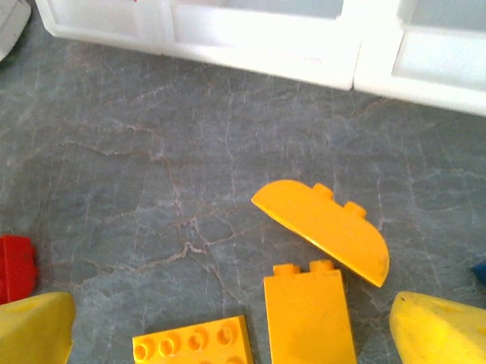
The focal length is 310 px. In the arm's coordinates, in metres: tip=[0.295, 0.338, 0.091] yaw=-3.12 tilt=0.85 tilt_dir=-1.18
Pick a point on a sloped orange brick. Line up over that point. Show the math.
Sloped orange brick: at (309, 321)
Spot straight below the gripper: (271, 303)
Error right in the image ≈ 0.015 m
Error up in the image ≈ -0.006 m
Image right, in the arm's axes = (cos(yaw), sin(yaw)) = (cos(-3.12), sin(-3.12)) = (-1.000, -0.022)
Image up, in the arm's axes = (-sin(yaw), cos(yaw)) = (0.022, -1.000)
Move = error right · image right + error up · image up = 0.015 · (-1.000, -0.022) + (-0.006) · (0.022, -1.000) = (-0.015, 0.006) m
New position = tip + move = (0.295, 0.338) + (-0.015, 0.006) = (0.280, 0.344) m
Length of the move = √((-0.015)² + 0.006²) = 0.016 m
Lined up before the move (within 0.02 m)? 0.016 < 0.02, so yes
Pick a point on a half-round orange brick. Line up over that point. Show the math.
Half-round orange brick: at (326, 229)
Spot straight below the gripper: (271, 303)
Error right in the image ≈ 0.025 m
Error up in the image ≈ 0.029 m
Image right, in the arm's axes = (cos(yaw), sin(yaw)) = (cos(-3.12), sin(-3.12)) = (-1.000, -0.022)
Image up, in the arm's axes = (-sin(yaw), cos(yaw)) = (0.022, -1.000)
Move = error right · image right + error up · image up = 0.025 · (-1.000, -0.022) + 0.029 · (0.022, -1.000) = (-0.024, -0.030) m
New position = tip + move = (0.295, 0.338) + (-0.024, -0.030) = (0.271, 0.308) m
Length of the move = √((-0.024)² + (-0.030)²) = 0.038 m
Lined up before the move (within 0.02 m)? 0.038 ≥ 0.02, so no
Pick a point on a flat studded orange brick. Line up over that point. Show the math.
Flat studded orange brick: at (193, 353)
Spot straight below the gripper: (271, 303)
Error right in the image ≈ -0.047 m
Error up in the image ≈ -0.024 m
Image right, in the arm's axes = (cos(yaw), sin(yaw)) = (cos(-3.12), sin(-3.12)) = (-1.000, -0.022)
Image up, in the arm's axes = (-sin(yaw), cos(yaw)) = (0.022, -1.000)
Move = error right · image right + error up · image up = -0.047 · (-1.000, -0.022) + (-0.024) · (0.022, -1.000) = (0.046, 0.025) m
New position = tip + move = (0.295, 0.338) + (0.046, 0.025) = (0.341, 0.363) m
Length of the move = √(0.046² + 0.025²) = 0.052 m
Lined up before the move (within 0.02 m)? 0.052 ≥ 0.02, so no
